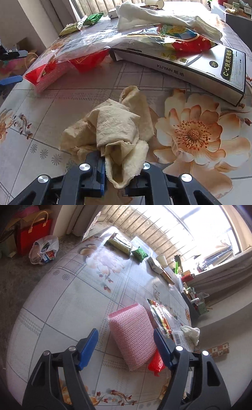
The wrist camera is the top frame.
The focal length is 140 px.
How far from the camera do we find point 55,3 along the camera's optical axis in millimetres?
852

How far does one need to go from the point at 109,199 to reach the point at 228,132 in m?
0.13

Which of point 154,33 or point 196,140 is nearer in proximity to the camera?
point 196,140

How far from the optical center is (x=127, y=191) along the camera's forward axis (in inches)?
2.65

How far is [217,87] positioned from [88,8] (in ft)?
8.30

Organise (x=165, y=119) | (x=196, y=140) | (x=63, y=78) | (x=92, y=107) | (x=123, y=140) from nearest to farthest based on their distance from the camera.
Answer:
(x=123, y=140) < (x=196, y=140) < (x=165, y=119) < (x=92, y=107) < (x=63, y=78)

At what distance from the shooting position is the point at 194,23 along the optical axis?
0.476 ft

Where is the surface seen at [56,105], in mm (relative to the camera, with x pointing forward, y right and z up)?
(188, -104, -4)

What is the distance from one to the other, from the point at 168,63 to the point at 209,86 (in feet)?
0.18

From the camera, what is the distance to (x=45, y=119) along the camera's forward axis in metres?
0.17

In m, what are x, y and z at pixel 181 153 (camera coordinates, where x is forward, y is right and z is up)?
(0.108, 0.050, -0.045)

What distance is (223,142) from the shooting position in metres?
0.10

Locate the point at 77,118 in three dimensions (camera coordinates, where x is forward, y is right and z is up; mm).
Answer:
(162, -61, -20)

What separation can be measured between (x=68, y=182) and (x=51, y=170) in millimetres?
89

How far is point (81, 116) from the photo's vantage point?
163mm

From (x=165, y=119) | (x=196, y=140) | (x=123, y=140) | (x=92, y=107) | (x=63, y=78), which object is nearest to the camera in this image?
(x=123, y=140)

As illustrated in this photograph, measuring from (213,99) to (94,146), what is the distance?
0.14 metres

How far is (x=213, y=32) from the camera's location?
0.485ft

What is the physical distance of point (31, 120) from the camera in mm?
182

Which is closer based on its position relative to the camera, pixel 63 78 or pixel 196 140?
pixel 196 140

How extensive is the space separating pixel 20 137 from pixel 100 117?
0.17 m

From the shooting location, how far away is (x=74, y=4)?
1.29 metres

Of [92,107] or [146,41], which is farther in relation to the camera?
[92,107]
